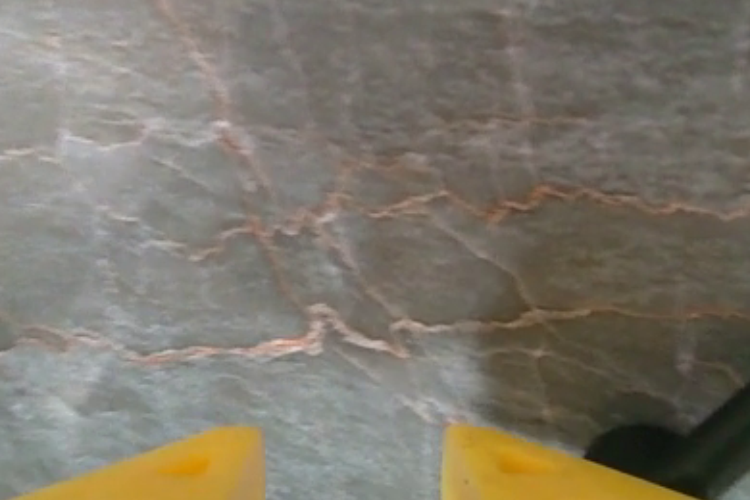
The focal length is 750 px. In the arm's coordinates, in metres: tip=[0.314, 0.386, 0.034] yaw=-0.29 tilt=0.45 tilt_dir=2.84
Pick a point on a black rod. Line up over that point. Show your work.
Black rod: at (737, 422)
Spot straight below the gripper: (394, 392)
Offset right in the image ≈ 0.041 m
Offset up in the image ≈ 0.014 m, after correcting for the viewing angle (in raw pixels, the point is below the landing spot)
Image right, in the arm's axes = (cos(yaw), sin(yaw)) = (cos(-0.29), sin(-0.29)) = (0.958, -0.286)
Image up, in the arm's axes = (-sin(yaw), cos(yaw)) = (0.286, 0.958)
Move = offset right × image right + offset up × image up = 0.041 × (0.958, -0.286) + 0.014 × (0.286, 0.958) = (0.043, 0.002) m
Target = tip + move = (0.314, 0.386) + (0.043, 0.002) = (0.357, 0.388) m
Length of the move = √(0.043² + 0.002²) = 0.043 m
Lined up before the move (within 0.02 m)? 0.043 ≥ 0.02, so no
